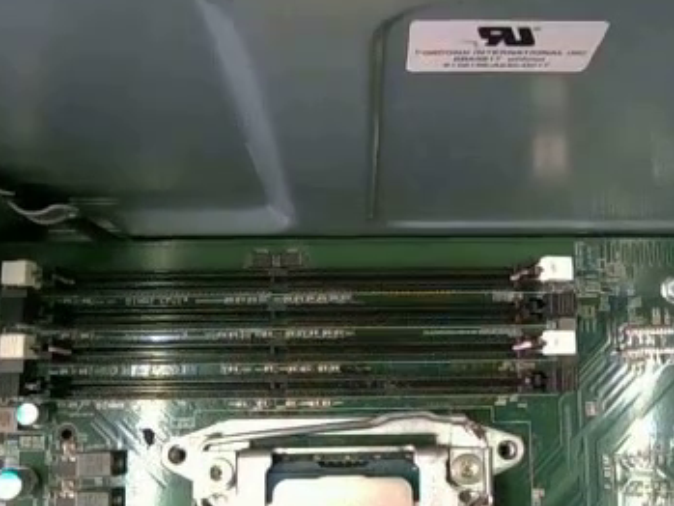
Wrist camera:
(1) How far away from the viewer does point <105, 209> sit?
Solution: about 22.0 cm
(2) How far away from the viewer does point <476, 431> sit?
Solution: about 21.1 cm
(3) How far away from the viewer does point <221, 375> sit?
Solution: about 22.0 cm
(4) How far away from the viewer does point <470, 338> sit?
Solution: about 21.8 cm
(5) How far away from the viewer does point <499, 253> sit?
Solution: about 22.5 cm
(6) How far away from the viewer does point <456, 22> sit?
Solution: about 11.6 cm
